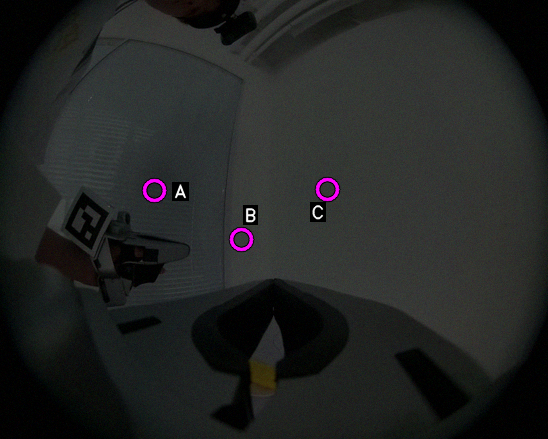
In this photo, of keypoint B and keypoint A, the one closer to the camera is keypoint A.
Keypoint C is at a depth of 52.7 cm.
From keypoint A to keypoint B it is 47.1 cm.
